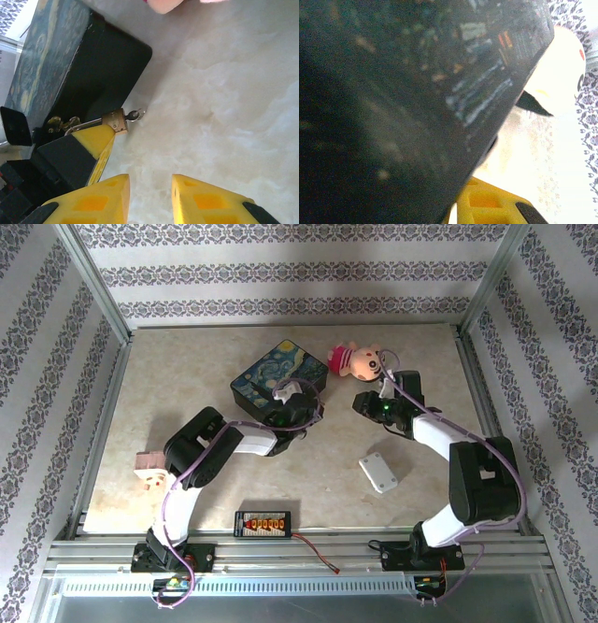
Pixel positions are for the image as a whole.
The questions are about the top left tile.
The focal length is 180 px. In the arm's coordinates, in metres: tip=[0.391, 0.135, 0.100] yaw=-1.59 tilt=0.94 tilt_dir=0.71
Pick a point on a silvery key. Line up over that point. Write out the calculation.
Silvery key: pixel (136, 113)
Going straight down, the gripper lands at: (218, 166)
Error right in the image ≈ -0.087 m
Error up in the image ≈ 0.056 m
Image right, in the arm's axes = (cos(yaw), sin(yaw)) = (cos(-1.59), sin(-1.59)) = (-0.019, -1.000)
Image up, in the arm's axes = (-sin(yaw), cos(yaw)) = (1.000, -0.019)
Move = error right × image right + error up × image up = -0.087 × (-0.019, -1.000) + 0.056 × (1.000, -0.019) = (0.058, 0.086) m
Target = tip + move = (0.391, 0.135) + (0.058, 0.086) = (0.449, 0.221) m
Distance to move = √(0.058² + 0.086²) = 0.104 m
Already lined up (within 0.02 m)? 0.104 ≥ 0.02, so no
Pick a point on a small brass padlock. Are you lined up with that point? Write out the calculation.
Small brass padlock: pixel (116, 120)
Going straight down, the gripper lands at: (218, 166)
Error right in the image ≈ -0.094 m
Error up in the image ≈ 0.046 m
Image right, in the arm's axes = (cos(yaw), sin(yaw)) = (cos(-1.59), sin(-1.59)) = (-0.019, -1.000)
Image up, in the arm's axes = (-sin(yaw), cos(yaw)) = (1.000, -0.019)
Move = error right × image right + error up × image up = -0.094 × (-0.019, -1.000) + 0.046 × (1.000, -0.019) = (0.048, 0.093) m
Target = tip + move = (0.391, 0.135) + (0.048, 0.093) = (0.439, 0.228) m
Distance to move = √(0.048² + 0.093²) = 0.105 m
Lined up (within 0.02 m)? 0.105 ≥ 0.02, so no
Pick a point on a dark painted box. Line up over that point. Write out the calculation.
Dark painted box: pixel (56, 70)
Going straight down, the gripper lands at: (218, 166)
Error right in the image ≈ -0.124 m
Error up in the image ≈ 0.097 m
Image right, in the arm's axes = (cos(yaw), sin(yaw)) = (cos(-1.59), sin(-1.59)) = (-0.019, -1.000)
Image up, in the arm's axes = (-sin(yaw), cos(yaw)) = (1.000, -0.019)
Move = error right × image right + error up × image up = -0.124 × (-0.019, -1.000) + 0.097 × (1.000, -0.019) = (0.099, 0.122) m
Target = tip + move = (0.391, 0.135) + (0.099, 0.122) = (0.490, 0.257) m
Distance to move = √(0.099² + 0.122²) = 0.157 m
Already lined up (within 0.02 m)? 0.157 ≥ 0.02, so no
